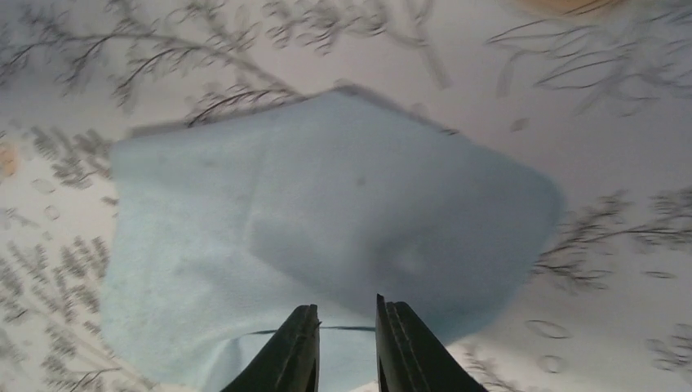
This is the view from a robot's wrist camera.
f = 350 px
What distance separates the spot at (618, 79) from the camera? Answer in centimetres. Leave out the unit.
9
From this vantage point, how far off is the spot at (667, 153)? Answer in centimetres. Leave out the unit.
9
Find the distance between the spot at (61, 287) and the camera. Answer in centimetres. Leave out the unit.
15
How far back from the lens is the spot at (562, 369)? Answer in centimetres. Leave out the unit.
10
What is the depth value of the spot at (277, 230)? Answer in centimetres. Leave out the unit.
12
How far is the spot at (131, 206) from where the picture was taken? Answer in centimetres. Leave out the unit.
13
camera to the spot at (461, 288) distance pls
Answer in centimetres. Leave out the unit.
11
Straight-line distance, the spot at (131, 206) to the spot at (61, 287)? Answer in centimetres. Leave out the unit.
6
